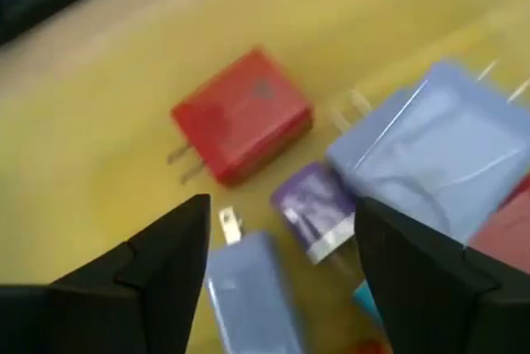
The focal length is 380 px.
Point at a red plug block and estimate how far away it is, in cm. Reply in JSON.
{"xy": [243, 131], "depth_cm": 17.6}
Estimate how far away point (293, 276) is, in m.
0.180
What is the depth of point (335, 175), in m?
0.158
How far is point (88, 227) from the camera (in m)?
0.208
